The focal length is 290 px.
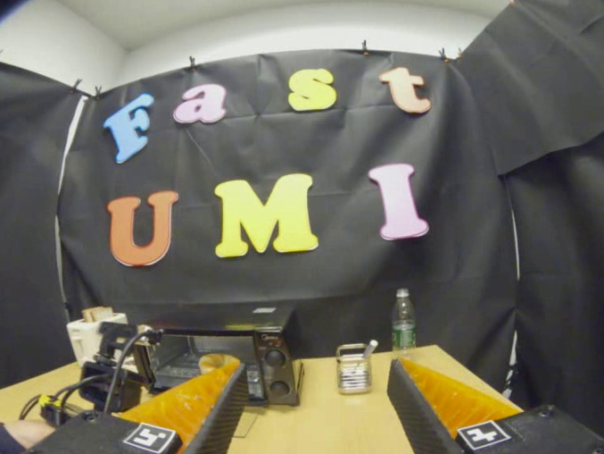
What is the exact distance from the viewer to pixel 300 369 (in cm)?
59.7

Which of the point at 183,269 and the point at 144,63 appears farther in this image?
the point at 144,63

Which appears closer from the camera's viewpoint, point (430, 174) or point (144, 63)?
point (430, 174)

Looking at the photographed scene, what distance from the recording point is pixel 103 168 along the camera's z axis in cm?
98.6

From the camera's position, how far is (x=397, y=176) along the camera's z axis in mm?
943

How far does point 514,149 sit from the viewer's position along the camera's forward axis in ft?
2.570

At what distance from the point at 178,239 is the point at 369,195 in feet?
2.239

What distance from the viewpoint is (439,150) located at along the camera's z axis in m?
0.942

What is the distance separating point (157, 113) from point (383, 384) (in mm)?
1338

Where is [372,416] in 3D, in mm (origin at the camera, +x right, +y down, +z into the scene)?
(127, 388, 399)

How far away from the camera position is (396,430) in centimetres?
33.9

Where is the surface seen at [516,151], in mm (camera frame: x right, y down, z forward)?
(753, -332, 776)

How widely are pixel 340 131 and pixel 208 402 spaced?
104.4cm

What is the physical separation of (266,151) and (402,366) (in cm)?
98.1

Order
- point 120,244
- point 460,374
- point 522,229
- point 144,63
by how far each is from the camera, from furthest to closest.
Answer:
1. point 144,63
2. point 120,244
3. point 522,229
4. point 460,374

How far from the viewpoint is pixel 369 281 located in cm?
88.1

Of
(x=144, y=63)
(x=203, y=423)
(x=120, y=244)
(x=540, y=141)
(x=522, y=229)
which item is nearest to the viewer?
(x=203, y=423)

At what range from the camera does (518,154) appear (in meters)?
0.764

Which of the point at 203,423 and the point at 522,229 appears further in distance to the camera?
the point at 522,229

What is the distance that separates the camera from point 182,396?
0.311 feet

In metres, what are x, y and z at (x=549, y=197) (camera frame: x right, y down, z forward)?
(0.772, -0.131, 0.644)

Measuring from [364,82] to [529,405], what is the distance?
1.588 meters

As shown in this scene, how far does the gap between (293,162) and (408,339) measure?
74.6 cm
